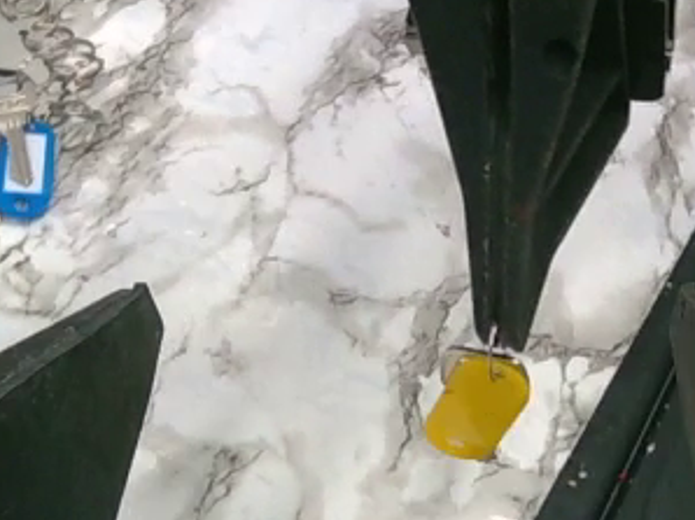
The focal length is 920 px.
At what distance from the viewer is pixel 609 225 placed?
48.4cm

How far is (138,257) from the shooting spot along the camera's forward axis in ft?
1.300

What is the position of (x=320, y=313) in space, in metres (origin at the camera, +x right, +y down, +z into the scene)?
(-0.011, 0.023, 0.407)

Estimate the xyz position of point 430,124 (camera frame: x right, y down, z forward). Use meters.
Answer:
(0.045, -0.072, 0.484)

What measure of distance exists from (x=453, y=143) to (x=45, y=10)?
29.7 centimetres

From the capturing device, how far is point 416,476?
380 mm

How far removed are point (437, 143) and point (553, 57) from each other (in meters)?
0.276

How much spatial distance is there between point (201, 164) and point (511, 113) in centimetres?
24.2

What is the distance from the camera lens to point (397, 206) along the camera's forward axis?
0.449 m

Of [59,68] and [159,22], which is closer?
[59,68]

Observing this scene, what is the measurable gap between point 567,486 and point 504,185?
22.2 centimetres

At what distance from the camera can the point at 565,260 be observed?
0.462m

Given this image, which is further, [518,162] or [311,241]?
[311,241]

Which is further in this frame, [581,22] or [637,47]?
[637,47]

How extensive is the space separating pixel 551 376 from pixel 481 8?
25.8 cm

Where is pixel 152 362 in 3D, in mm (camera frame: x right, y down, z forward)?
(-31, 16, 155)

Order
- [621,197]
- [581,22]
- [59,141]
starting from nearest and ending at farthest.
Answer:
1. [581,22]
2. [59,141]
3. [621,197]

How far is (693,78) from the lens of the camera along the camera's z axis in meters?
0.574

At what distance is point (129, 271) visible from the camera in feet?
1.286

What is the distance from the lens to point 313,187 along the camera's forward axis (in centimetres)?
44.1

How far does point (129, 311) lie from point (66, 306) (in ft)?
0.809

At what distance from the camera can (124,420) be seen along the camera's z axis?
0.464 feet

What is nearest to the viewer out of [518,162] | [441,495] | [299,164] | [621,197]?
[518,162]
